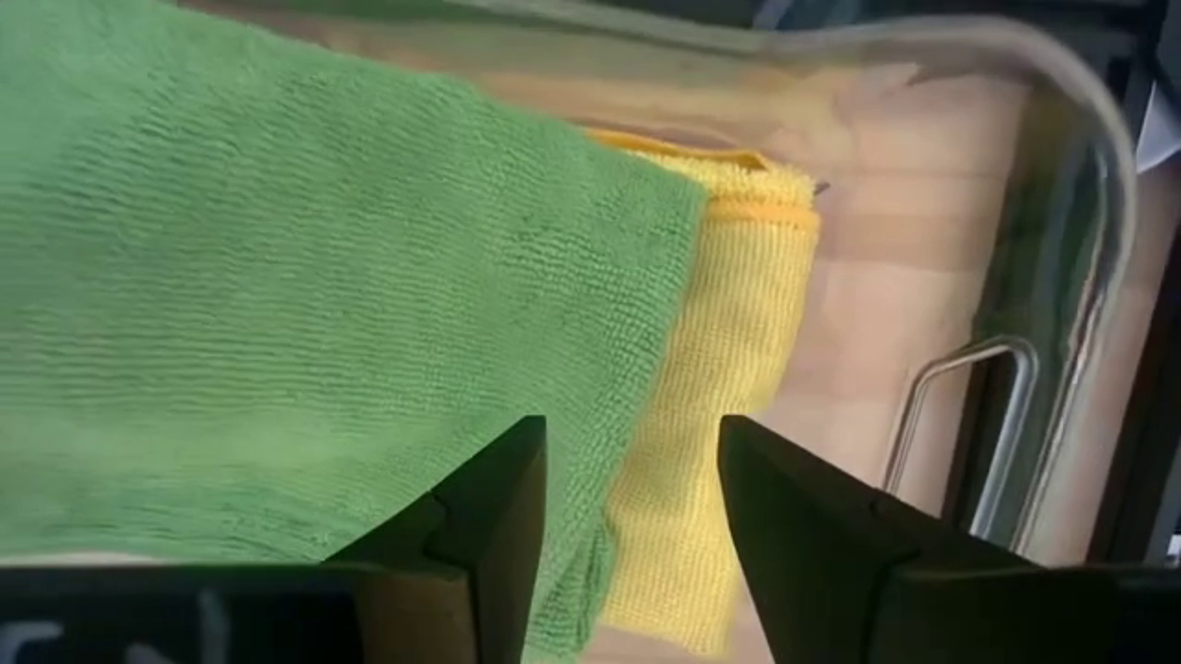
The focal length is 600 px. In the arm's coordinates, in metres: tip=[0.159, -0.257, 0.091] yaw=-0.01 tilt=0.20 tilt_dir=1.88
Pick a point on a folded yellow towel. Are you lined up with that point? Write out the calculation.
Folded yellow towel: pixel (718, 399)
Spot straight below the gripper: (634, 371)
Offset right in the image ≈ 0.025 m
Offset up in the image ≈ -0.012 m
Image right, in the arm's axes = (cos(yaw), sin(yaw)) = (cos(-0.01), sin(-0.01)) = (1.000, -0.010)
Image up, in the arm's axes = (-sin(yaw), cos(yaw)) = (0.010, 1.000)
Move = offset right · image right + offset up · image up = 0.025 · (1.000, -0.010) + (-0.012) · (0.010, 1.000) = (0.025, -0.012) m
New position = tip + move = (0.159, -0.257) + (0.025, -0.012) = (0.184, -0.269) m
Distance to move = √(0.025² + (-0.012)²) = 0.028 m
Lined up (within 0.02 m)? 0.028 ≥ 0.02, so no
